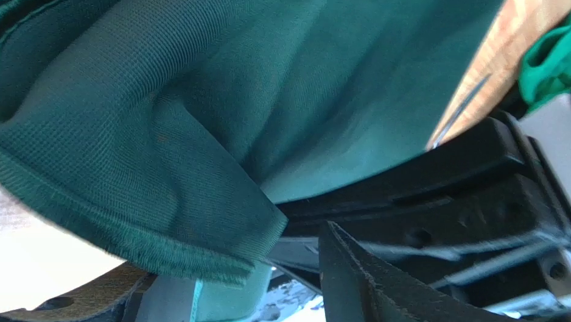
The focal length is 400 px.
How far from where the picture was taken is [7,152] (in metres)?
0.074

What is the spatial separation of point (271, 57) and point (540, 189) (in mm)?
107

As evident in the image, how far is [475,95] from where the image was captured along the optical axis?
0.400 metres

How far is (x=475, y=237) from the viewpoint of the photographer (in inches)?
5.66

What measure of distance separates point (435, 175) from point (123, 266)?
12.2 centimetres

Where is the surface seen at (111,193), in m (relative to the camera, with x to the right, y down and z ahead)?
(-0.039, 0.007, 0.087)

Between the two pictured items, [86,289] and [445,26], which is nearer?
[86,289]

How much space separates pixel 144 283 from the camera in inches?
3.20

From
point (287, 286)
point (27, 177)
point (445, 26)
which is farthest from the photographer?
point (287, 286)

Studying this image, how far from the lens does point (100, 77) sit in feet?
0.274

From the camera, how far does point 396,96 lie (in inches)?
8.97

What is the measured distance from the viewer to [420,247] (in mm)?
153

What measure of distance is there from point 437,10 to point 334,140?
3.22 inches

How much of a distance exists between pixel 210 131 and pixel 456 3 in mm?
153

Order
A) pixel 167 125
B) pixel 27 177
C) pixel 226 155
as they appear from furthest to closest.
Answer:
pixel 226 155
pixel 167 125
pixel 27 177

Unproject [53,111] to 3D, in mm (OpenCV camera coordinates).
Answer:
(-48, -10, 78)

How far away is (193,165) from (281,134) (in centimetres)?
6.9

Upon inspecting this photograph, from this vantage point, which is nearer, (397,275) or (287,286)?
(397,275)

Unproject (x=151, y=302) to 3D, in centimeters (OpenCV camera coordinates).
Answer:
(-2.8, 2.9, 7.8)

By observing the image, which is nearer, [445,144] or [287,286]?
[445,144]

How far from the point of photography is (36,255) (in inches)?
5.35

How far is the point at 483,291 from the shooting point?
0.160 meters

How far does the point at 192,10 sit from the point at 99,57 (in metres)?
0.025
